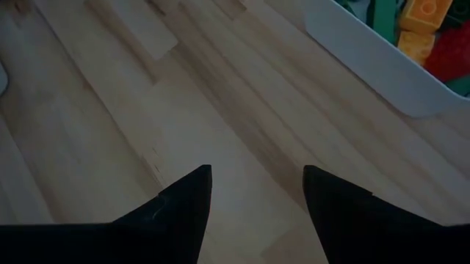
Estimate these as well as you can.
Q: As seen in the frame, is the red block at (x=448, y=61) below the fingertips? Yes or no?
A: No.
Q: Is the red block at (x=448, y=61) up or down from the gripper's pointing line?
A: Up.
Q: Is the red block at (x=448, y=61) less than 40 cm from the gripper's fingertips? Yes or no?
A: Yes.
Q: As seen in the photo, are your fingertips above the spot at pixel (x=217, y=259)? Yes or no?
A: Yes.
